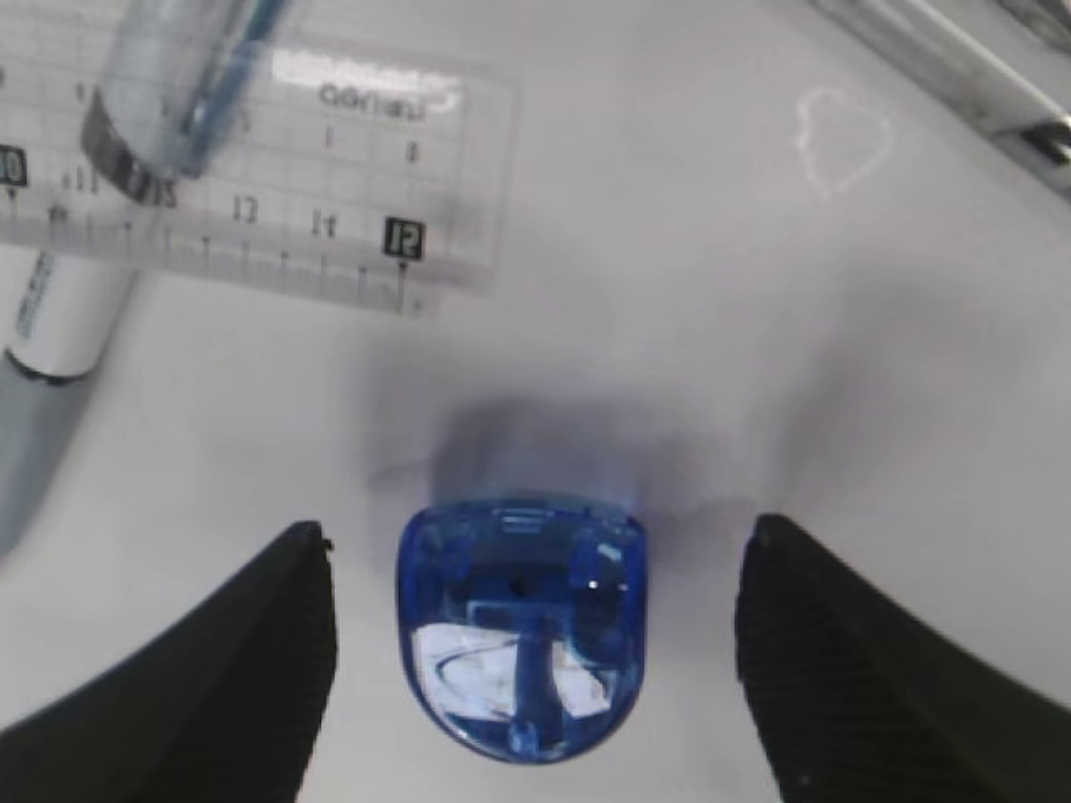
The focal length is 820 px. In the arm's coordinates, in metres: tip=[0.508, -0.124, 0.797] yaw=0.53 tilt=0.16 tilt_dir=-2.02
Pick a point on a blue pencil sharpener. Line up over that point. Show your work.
Blue pencil sharpener: at (521, 623)
Where the gripper would land: (531, 542)
Error right in the image ~ 0.000 m
Error up in the image ~ -0.008 m
Image right, in the arm's axes = (cos(yaw), sin(yaw)) = (cos(0.53), sin(0.53)) = (0.863, 0.506)
Image up, in the arm's axes = (-sin(yaw), cos(yaw)) = (-0.506, 0.863)
Move = error right * image right + error up * image up = 0.000 * (0.863, 0.506) + (-0.008) * (-0.506, 0.863) = (0.004, -0.007) m
Goal = tip + move = (0.508, -0.124) + (0.004, -0.007) = (0.512, -0.131) m
Length of the move = sqrt(0.004**2 + (-0.007)**2) = 0.008 m
Already lined up (within 0.02 m)? 0.008 < 0.02, so yes
